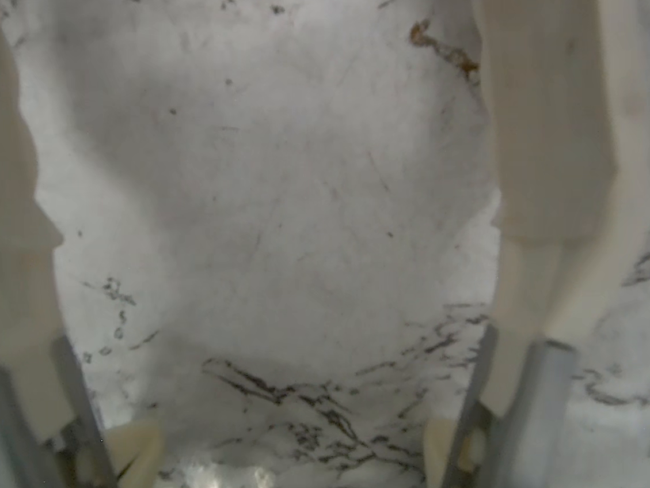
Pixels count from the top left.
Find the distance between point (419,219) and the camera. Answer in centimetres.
Approximately 9.2 cm.

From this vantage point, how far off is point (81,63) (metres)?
Approximately 0.082 m.

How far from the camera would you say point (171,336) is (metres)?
Approximately 0.090 m.

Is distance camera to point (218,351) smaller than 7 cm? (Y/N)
N.

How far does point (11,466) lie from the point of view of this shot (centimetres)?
Approximately 5.1 cm.

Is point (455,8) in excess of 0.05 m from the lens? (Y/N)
Y.

